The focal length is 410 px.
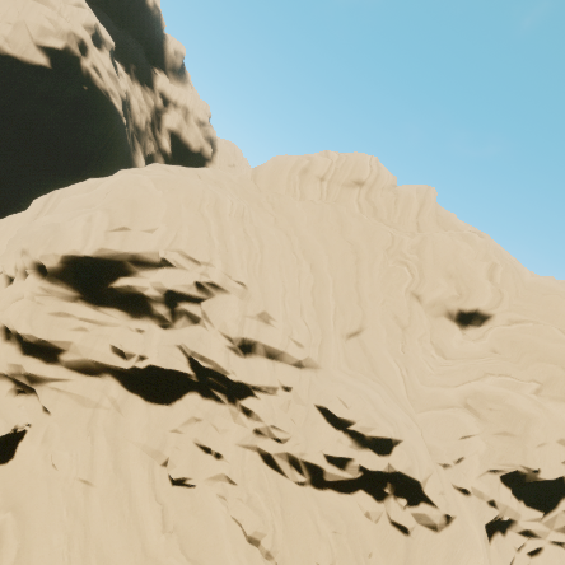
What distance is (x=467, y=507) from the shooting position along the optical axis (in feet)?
62.3

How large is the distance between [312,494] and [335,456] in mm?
2111

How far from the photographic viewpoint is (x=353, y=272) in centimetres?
2638

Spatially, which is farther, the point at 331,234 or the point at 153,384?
the point at 331,234

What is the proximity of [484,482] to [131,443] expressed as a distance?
16233 millimetres

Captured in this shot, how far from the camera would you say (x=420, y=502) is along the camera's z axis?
18.7 meters

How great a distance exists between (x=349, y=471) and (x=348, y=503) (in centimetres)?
143

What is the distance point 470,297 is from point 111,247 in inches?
832

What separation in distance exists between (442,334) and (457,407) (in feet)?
19.7

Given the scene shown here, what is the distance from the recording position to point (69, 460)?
17.1 metres

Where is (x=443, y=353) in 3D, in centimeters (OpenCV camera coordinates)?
(940, 422, 2541)

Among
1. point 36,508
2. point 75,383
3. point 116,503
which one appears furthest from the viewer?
point 75,383

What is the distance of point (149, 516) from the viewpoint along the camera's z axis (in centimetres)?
1726

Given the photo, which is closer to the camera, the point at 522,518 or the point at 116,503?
the point at 116,503

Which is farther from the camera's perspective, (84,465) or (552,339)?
(552,339)

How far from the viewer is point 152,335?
19.8m

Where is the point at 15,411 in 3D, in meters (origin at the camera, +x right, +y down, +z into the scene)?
(-13.09, 6.35, 18.56)

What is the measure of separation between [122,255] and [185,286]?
11.5 ft

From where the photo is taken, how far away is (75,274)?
19803 mm

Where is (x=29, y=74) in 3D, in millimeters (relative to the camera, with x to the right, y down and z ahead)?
(-30733, -25256, 46541)

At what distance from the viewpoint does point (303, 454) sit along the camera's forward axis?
62.2 ft

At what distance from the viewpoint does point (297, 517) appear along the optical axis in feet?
59.3

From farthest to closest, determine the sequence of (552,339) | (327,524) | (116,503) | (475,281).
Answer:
(475,281) > (552,339) > (327,524) > (116,503)
